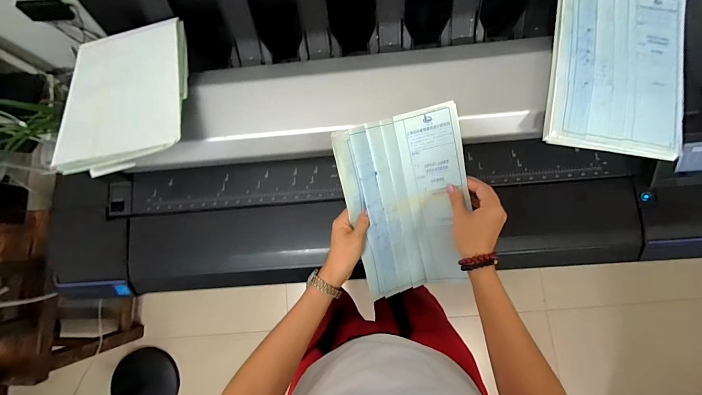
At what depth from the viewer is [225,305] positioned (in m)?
1.692

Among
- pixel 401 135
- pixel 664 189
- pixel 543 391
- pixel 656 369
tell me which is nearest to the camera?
pixel 543 391

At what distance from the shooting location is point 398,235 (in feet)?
1.736

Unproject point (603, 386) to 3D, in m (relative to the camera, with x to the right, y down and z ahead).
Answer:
(1.110, 0.831, 1.319)

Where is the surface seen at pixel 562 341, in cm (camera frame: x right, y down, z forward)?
(95.2, 64.9, 135.1)

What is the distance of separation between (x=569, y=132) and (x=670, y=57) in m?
0.225

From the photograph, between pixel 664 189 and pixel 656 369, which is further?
pixel 656 369

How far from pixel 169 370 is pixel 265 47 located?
1.644 m

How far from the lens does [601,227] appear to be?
1.934 feet

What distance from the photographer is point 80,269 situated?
0.825 m

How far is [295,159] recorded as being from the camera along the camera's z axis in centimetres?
63.1

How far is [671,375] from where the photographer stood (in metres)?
1.284

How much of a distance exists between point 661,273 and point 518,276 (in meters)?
0.620

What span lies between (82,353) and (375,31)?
170.6 centimetres

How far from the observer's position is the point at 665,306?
1.327m

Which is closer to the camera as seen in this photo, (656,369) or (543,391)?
(543,391)

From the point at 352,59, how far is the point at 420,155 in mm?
288

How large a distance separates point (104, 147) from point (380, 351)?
2.100 feet

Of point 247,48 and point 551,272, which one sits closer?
point 247,48

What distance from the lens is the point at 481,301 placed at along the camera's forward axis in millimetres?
432

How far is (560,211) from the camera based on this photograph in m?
0.629

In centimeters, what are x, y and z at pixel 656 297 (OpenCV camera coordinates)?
(136.1, 44.4, 133.6)

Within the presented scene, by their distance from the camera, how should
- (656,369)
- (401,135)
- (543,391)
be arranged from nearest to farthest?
(543,391) < (401,135) < (656,369)
